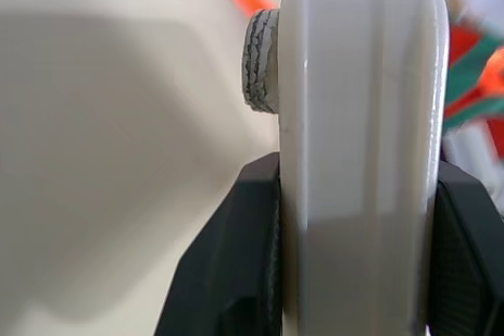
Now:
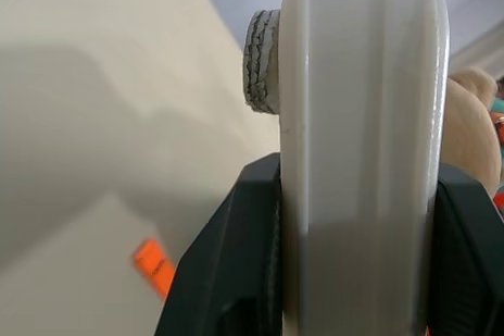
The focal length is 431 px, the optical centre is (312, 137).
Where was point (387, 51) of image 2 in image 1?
moved
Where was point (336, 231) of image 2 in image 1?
moved
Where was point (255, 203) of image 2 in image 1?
on the gripper
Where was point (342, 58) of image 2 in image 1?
moved
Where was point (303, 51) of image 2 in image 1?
moved
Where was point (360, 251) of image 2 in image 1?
moved
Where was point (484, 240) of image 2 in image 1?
on the gripper
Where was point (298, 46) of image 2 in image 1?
moved
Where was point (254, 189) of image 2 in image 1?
on the gripper
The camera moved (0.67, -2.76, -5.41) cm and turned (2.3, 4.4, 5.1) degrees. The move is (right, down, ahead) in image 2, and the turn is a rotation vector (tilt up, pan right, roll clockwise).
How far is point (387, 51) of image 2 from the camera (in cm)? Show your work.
In image 1: it moved, so can't triangulate
Depth ≈ 6.9 cm
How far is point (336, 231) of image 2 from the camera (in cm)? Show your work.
In image 1: it moved, so can't triangulate
Depth ≈ 7.0 cm
